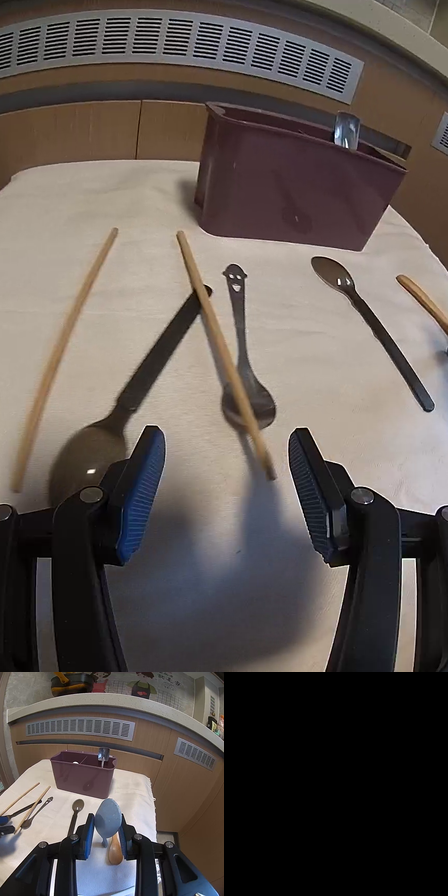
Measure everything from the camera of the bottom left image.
farther one between the wooden spoon at (115,851) and the metal utensil at (104,755): The metal utensil.
the spot at (159,828) distance from viewpoint: 0.677 m.
estimated 3D distance, the metal utensil at (104,755) to the wooden spoon at (115,851): 0.252 m.
distance the spot at (62,786) to the spot at (67,822): 0.126 m.
